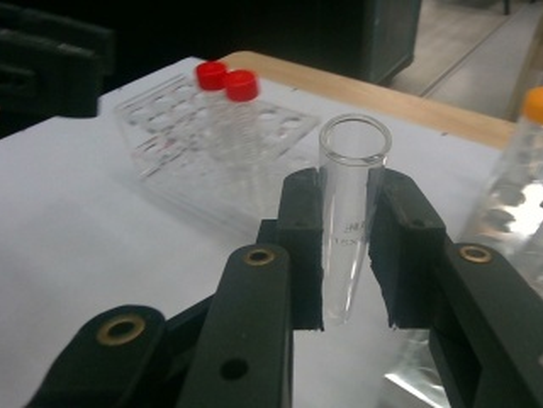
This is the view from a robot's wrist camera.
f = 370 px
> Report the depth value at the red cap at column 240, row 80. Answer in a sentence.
The camera is separated from the red cap at column 240, row 80 by 21.3 cm.
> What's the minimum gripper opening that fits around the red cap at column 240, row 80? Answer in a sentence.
The real-world width of the red cap at column 240, row 80 is close to 1.7 cm.
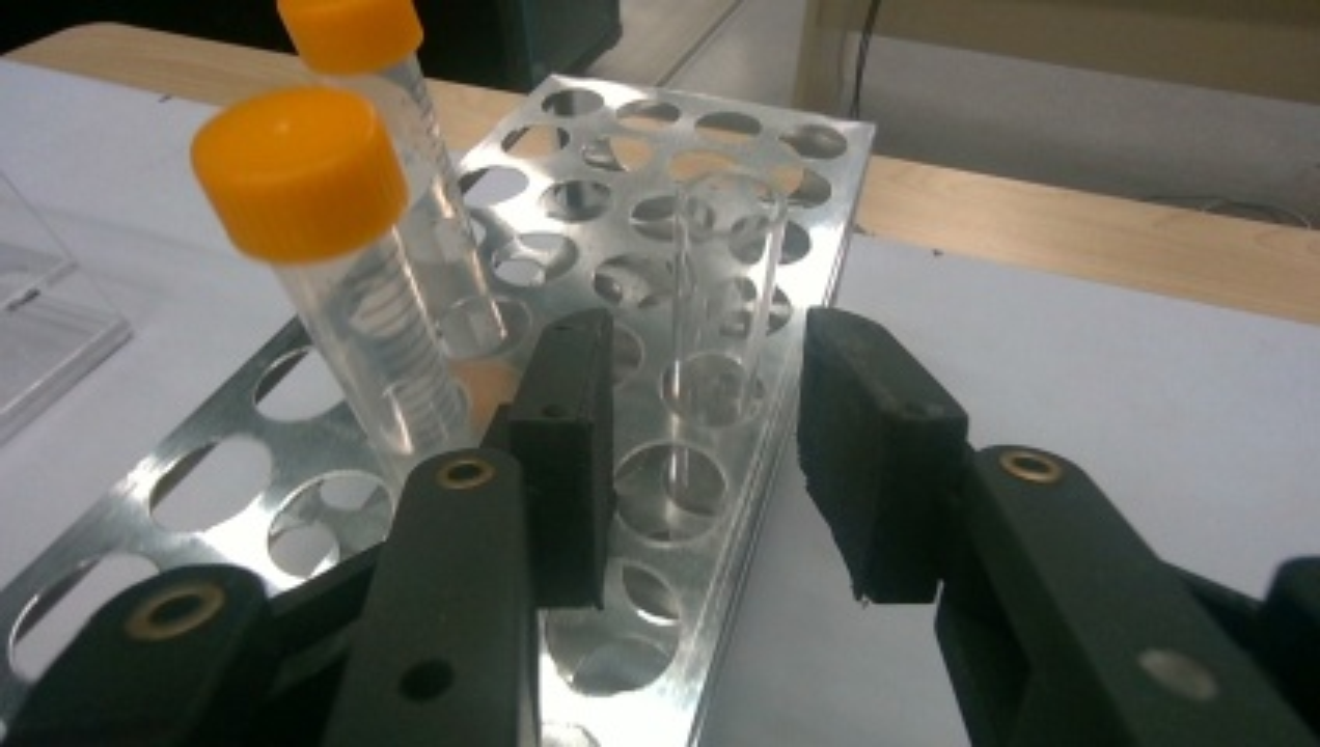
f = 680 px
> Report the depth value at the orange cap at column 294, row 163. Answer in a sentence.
The camera is separated from the orange cap at column 294, row 163 by 7.2 cm.
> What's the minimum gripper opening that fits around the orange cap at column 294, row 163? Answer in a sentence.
The real-world width of the orange cap at column 294, row 163 is close to 2.0 cm.
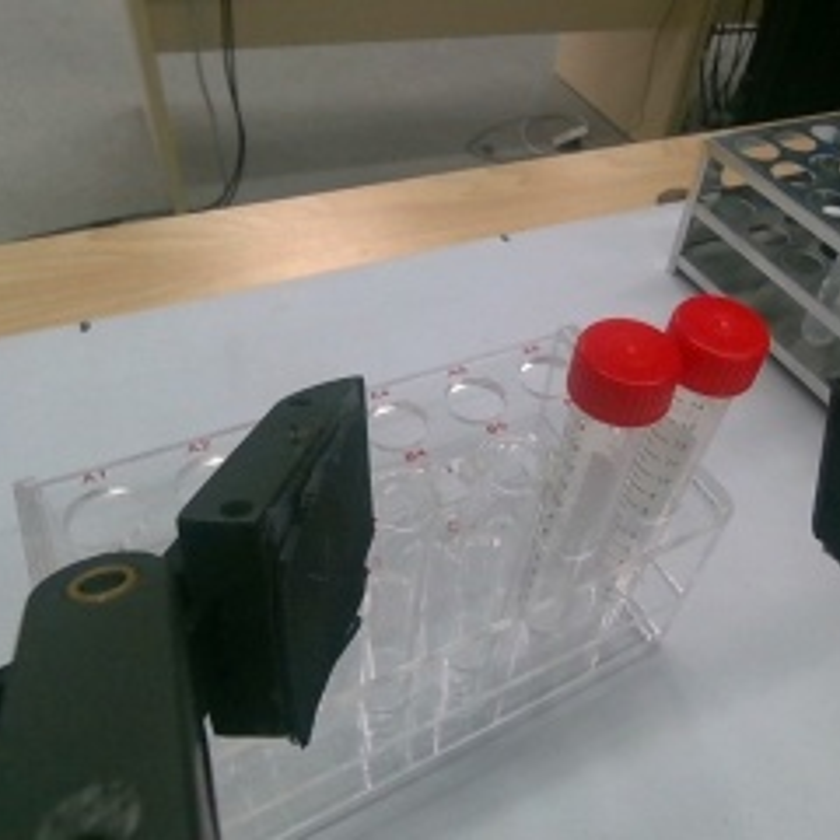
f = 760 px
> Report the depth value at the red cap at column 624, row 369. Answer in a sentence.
The camera is separated from the red cap at column 624, row 369 by 14.2 cm.
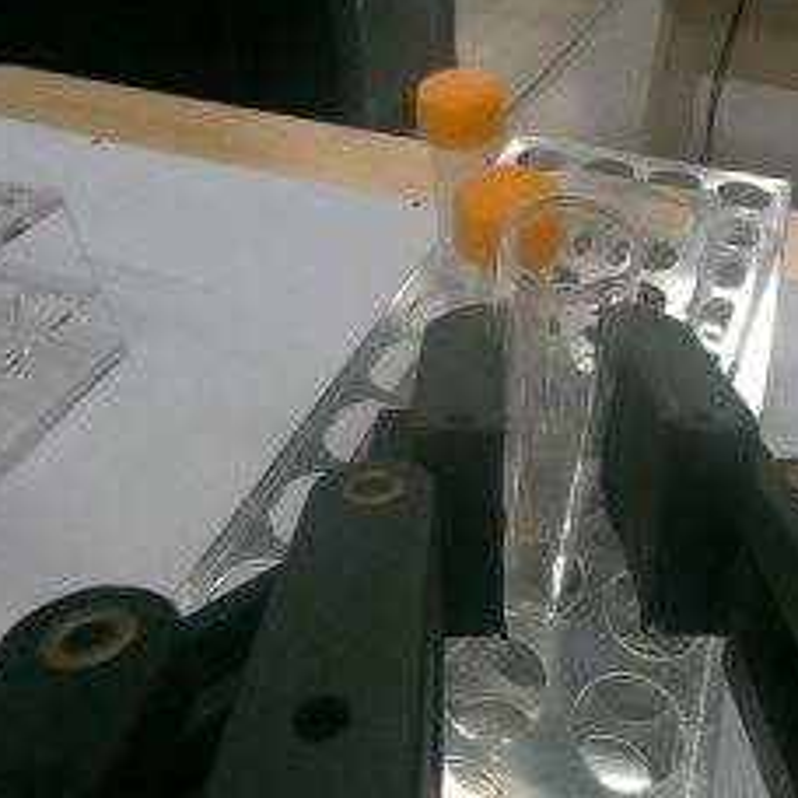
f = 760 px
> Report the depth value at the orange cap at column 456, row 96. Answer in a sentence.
The camera is separated from the orange cap at column 456, row 96 by 17.9 cm.
